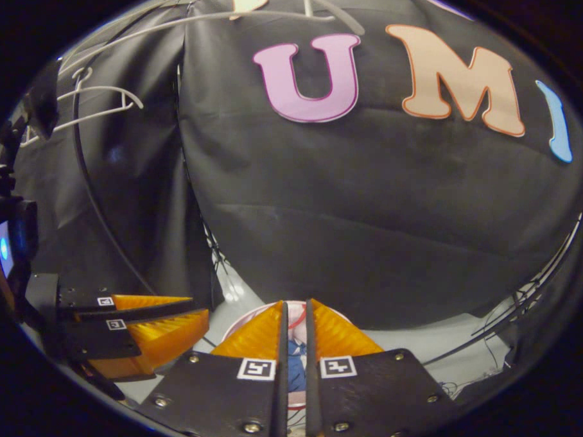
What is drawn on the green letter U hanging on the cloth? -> The U is purple, not green.
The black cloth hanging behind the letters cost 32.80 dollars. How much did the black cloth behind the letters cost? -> The black cloth cost 32.80 dollars.
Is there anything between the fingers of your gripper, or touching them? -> I can't tell for sure, but something with red, white and blue parts is visible at the narrow gap between my orange fingers.
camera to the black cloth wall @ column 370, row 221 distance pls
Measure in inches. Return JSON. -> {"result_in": 20.3}
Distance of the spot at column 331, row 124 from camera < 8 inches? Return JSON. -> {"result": false}
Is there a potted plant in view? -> No, there isn't.
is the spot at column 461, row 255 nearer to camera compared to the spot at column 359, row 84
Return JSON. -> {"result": false}
